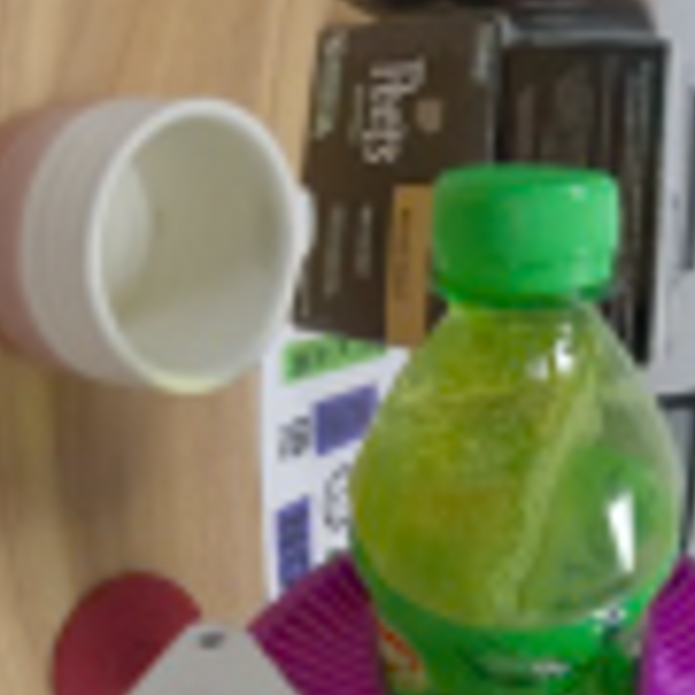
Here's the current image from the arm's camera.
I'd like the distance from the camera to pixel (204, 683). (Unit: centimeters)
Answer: 8.9
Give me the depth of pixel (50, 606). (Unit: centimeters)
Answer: 21.8
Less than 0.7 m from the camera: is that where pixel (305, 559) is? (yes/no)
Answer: yes
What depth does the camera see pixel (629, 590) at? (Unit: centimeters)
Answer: 8.8
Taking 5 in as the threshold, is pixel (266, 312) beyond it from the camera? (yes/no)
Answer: yes
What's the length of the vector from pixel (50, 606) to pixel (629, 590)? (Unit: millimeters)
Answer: 210
